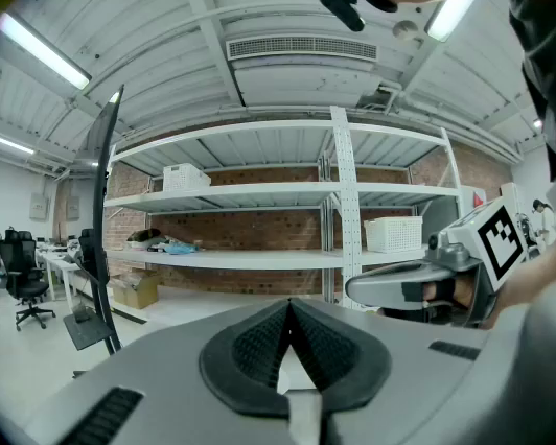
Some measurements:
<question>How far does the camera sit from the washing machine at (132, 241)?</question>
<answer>There isn't a washing machine in this view.</answer>
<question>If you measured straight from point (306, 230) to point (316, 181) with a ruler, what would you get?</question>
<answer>I'd say 0.49 m.</answer>
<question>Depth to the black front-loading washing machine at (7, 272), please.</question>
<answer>The camera can't see the black front-loading washing machine from here.</answer>
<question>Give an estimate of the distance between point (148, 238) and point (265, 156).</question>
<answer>I'd say 1.38 m.</answer>
